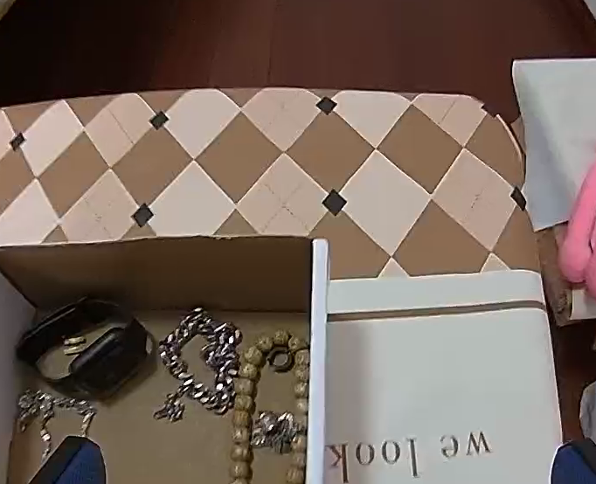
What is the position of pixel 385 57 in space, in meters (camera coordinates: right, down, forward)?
(0.185, -0.402, 1.107)

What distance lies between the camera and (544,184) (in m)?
0.693

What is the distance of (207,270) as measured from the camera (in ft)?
0.843

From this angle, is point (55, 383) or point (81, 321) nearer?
point (55, 383)

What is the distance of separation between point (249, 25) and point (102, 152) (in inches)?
36.52

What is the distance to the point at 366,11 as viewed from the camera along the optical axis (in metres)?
1.201

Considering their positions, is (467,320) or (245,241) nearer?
(245,241)

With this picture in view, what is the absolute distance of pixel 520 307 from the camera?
28.6 cm

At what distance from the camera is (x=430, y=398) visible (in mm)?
263

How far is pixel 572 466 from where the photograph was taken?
0.297ft

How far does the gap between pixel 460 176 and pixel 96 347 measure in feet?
0.795

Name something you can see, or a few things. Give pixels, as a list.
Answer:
- thin silver chain (44,411)
- beaded bracelet (244,437)
- chunky silver chain (200,363)
- black band (104,363)

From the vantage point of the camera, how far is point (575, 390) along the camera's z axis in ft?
2.246

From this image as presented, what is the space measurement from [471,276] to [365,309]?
0.066m

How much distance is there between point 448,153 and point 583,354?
533 mm

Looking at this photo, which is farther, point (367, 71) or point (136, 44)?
point (136, 44)

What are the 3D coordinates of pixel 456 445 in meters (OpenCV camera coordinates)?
(0.079, 0.101, 0.249)

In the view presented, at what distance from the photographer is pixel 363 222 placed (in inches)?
12.67
